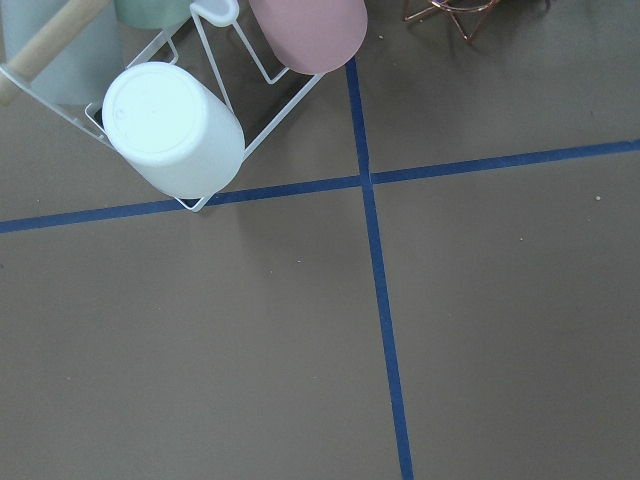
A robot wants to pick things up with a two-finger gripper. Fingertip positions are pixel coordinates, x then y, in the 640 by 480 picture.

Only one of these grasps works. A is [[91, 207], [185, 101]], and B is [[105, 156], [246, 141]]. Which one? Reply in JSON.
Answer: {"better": "B", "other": "finger_hits_object"}

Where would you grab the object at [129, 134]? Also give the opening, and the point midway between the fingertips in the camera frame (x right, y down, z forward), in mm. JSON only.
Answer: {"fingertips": [[126, 183], [225, 83]], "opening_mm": 83, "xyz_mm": [-85, -65, 275]}

